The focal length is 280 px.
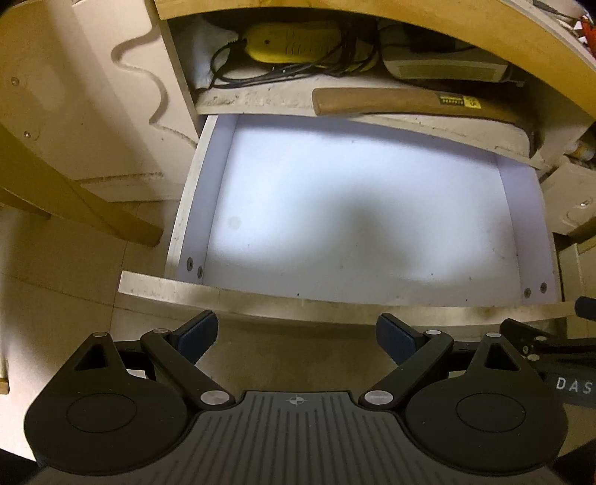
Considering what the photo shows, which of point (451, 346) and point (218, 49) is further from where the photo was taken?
point (218, 49)

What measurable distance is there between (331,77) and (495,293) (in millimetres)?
320

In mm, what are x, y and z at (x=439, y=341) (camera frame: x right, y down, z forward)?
(51, 32, 87)

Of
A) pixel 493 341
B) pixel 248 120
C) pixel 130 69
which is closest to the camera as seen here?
pixel 493 341

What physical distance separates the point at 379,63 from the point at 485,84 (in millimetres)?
146

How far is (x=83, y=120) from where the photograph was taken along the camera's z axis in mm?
240

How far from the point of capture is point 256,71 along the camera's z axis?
258mm

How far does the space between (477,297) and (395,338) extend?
0.235 meters

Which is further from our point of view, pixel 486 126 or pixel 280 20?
pixel 486 126

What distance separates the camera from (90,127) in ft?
0.829

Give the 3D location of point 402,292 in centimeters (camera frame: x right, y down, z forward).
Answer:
(11.1, 4.3, 27.7)

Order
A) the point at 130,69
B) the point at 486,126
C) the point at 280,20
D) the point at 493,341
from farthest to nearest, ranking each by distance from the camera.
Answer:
the point at 486,126, the point at 280,20, the point at 130,69, the point at 493,341

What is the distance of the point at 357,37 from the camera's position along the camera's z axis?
0.224 m

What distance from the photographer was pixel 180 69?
19.6cm

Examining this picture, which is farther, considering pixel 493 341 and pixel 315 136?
pixel 315 136

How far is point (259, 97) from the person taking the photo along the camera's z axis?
0.249 m

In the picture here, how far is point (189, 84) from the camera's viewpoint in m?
0.235

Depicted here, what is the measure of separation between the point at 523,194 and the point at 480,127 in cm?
11.9

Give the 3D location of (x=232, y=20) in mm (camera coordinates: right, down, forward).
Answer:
(-65, -235, 204)

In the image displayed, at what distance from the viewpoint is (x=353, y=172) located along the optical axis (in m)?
0.320

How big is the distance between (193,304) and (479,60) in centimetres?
35.9

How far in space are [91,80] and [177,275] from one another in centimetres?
22.8

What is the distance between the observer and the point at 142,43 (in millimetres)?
150
